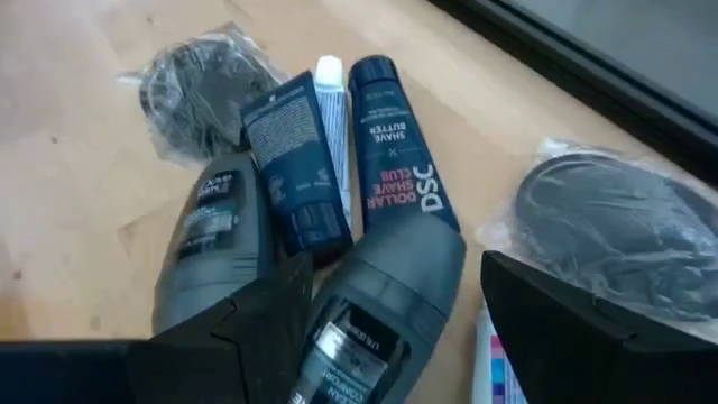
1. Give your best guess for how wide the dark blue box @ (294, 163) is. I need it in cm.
approx. 3.2 centimeters
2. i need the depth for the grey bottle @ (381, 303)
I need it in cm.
approx. 11.9 centimeters
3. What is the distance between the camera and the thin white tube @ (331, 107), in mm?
approx. 194 millimeters
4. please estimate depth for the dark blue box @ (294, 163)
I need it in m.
approx. 0.163 meters
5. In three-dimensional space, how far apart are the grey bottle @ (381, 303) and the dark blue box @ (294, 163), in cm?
approx. 7.6 centimeters
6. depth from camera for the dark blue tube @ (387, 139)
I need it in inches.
approx. 7.2 inches
